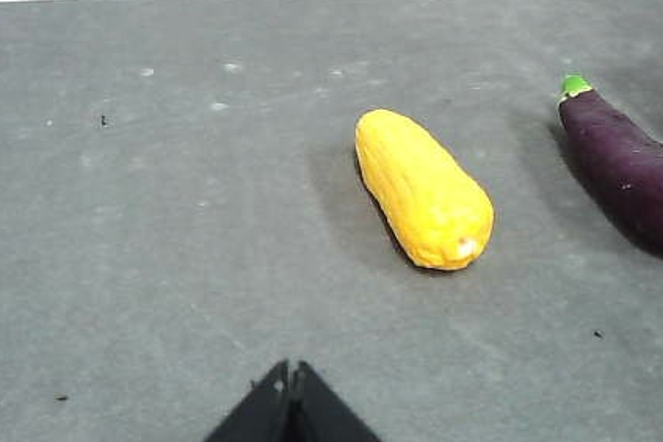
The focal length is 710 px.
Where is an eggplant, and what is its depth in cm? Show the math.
Location: (657, 193)
Edges: (609, 212), (660, 143)
Size in the image = sqrt((660 - 609)**2 + (212 - 143)**2) = 86 px
Actual size ~ 4.2 cm
Depth = focal length * actual size / size in the image = 710 * 4.2 / 86 = 34.7 cm
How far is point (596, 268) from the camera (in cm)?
33.8
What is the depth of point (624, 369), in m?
0.283
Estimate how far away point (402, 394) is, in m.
0.272
